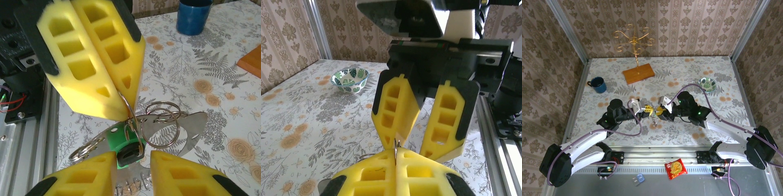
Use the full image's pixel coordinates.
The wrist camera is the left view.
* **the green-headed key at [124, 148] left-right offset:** left: 5 millimeters
